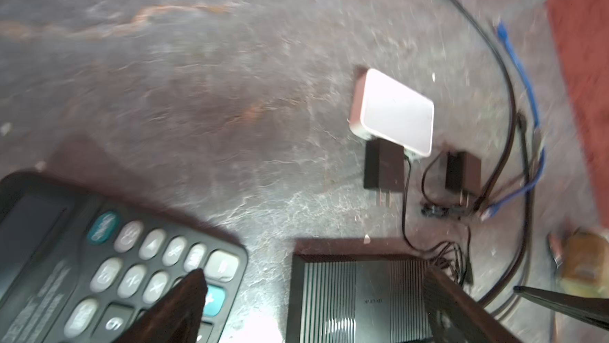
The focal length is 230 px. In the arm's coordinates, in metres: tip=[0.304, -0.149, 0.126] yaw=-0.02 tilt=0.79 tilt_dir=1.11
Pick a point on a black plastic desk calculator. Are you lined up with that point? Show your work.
Black plastic desk calculator: pixel (88, 257)
Spot straight below the gripper: (256, 243)
Offset right in the picture: about -0.102 m
Offset up in the picture: about 0.002 m
Picture right, in the arm's axes = (cos(yaw), sin(yaw)) = (cos(-0.02), sin(-0.02)) = (1.000, -0.020)
Picture up, in the arm's axes = (-sin(yaw), cos(yaw)) = (0.020, 1.000)
Move = offset right * picture right + offset up * picture up = -0.102 * (1.000, -0.020) + 0.002 * (0.020, 1.000) = (-0.102, 0.004) m
Goal = tip + move = (0.304, -0.149) + (-0.102, 0.004) = (0.202, -0.145) m
Length of the move = sqrt((-0.102)^2 + 0.004^2) = 0.102 m
Lined up (within 0.02 m)? 0.102 >= 0.02, so no
